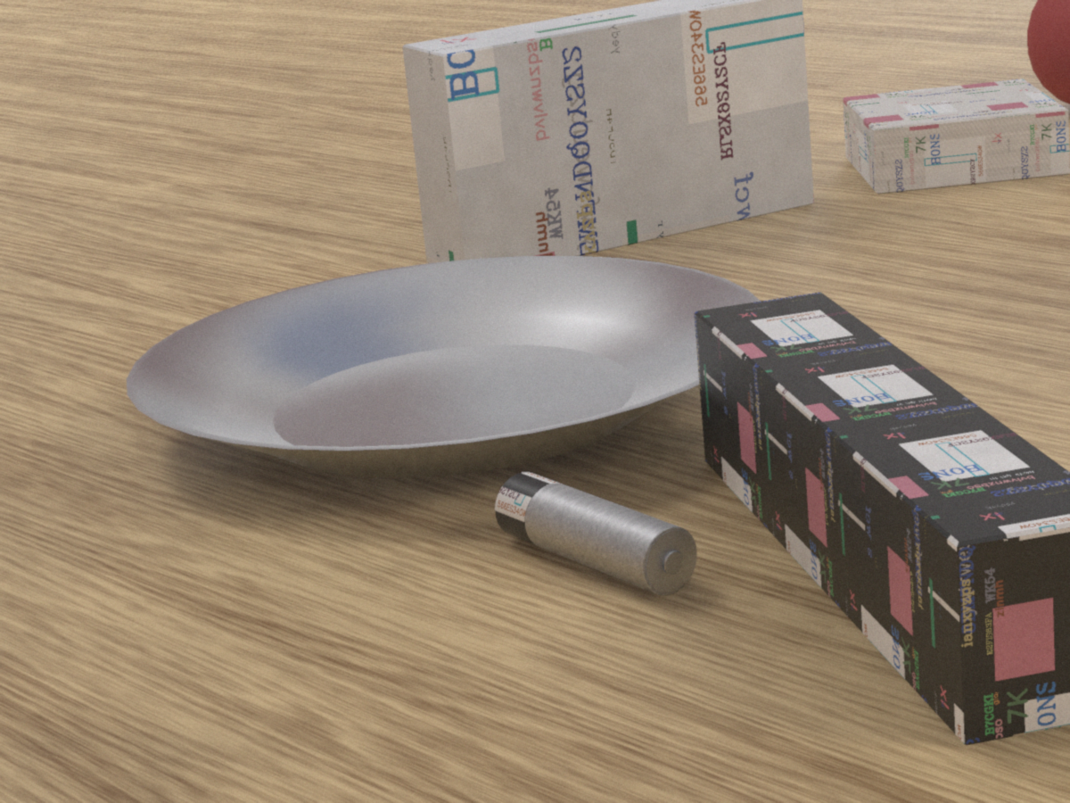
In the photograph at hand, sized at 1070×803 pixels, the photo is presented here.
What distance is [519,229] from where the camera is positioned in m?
0.909

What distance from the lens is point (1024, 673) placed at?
0.489 meters

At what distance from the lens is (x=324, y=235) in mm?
1004

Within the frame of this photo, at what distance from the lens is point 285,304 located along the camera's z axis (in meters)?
0.814

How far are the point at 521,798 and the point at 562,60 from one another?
0.468 metres

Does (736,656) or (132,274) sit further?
(132,274)

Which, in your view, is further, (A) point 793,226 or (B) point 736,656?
(A) point 793,226

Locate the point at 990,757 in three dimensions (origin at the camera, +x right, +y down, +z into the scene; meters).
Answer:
(0.098, 0.076, 0.486)

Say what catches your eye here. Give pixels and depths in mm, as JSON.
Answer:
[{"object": "plate", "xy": [436, 363], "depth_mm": 787}, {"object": "battery", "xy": [596, 533], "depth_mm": 593}]

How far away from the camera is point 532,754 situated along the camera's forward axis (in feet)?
1.665

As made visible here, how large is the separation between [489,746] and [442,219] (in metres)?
0.427

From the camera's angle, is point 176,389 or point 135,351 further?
point 135,351

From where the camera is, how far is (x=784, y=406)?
0.586 meters

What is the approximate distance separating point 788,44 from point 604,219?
0.110 m

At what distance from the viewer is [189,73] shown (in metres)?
1.469

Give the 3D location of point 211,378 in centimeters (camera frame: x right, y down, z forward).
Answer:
(-10.8, -0.8, 76.1)

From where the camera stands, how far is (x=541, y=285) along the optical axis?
32.33 inches

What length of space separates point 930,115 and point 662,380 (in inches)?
12.03
